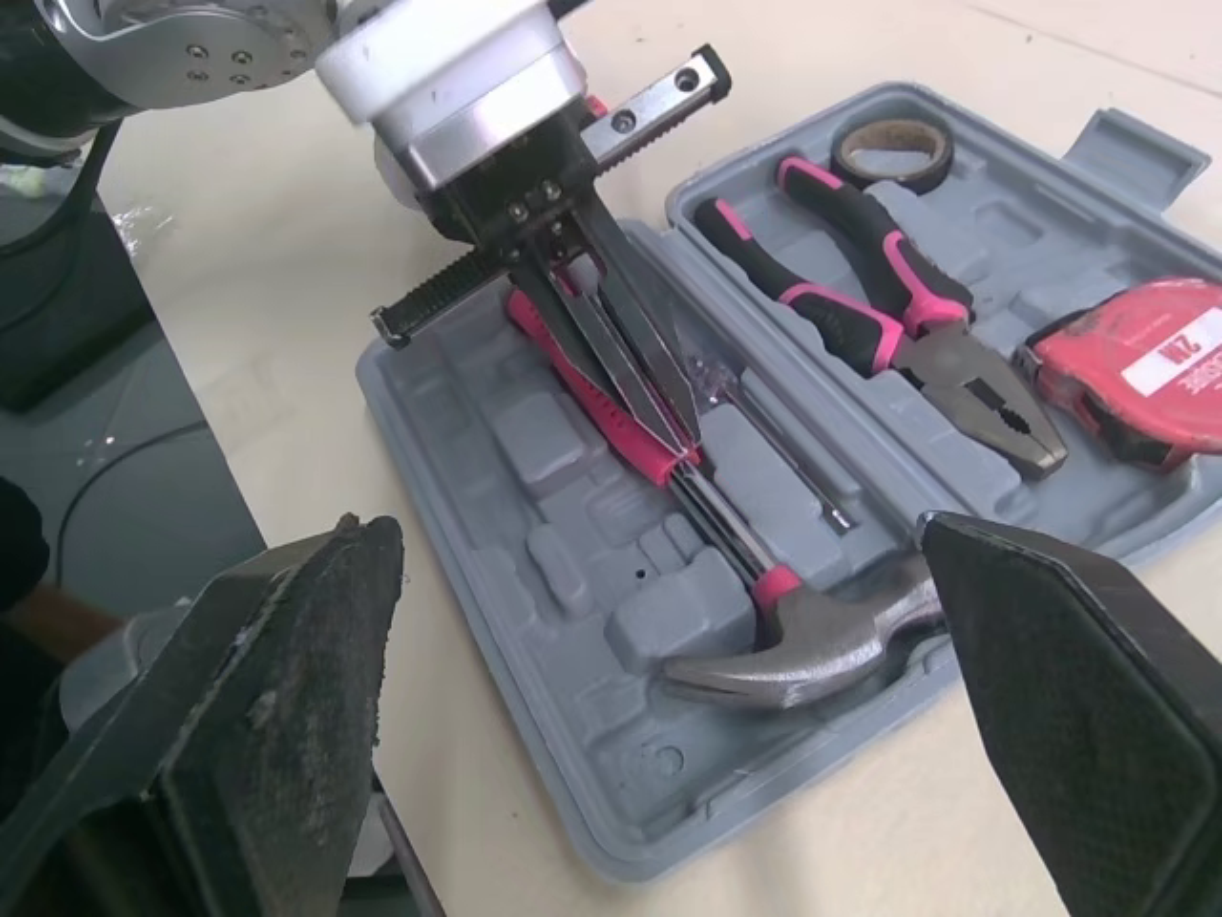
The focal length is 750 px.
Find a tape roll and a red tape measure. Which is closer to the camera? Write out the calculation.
Tape roll: pixel (898, 134), depth ≈ 30.2 cm
Red tape measure: pixel (1131, 363), depth ≈ 21.3 cm
Comparison: 21.3 < 30.2
Closer: red tape measure
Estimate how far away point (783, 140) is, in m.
0.299
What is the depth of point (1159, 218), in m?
0.242
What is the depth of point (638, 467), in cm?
23.1
